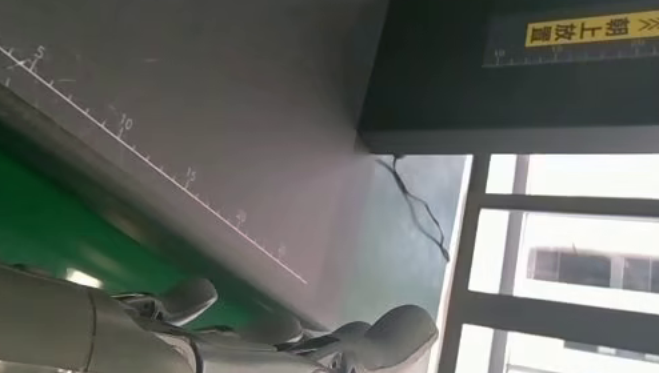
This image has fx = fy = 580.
Q1. If I'm looking through this camera, how far away is the spot at pixel (334,53) in inches?
A1. Approximately 15.4 in.

Q2. If I'm looking through this camera, how far away is the spot at pixel (318,187) in inches?
A2. Approximately 15.1 in.

Q3. If I'm looking through this camera, how far away is the spot at pixel (164,53) in inches?
A3. Approximately 10.1 in.

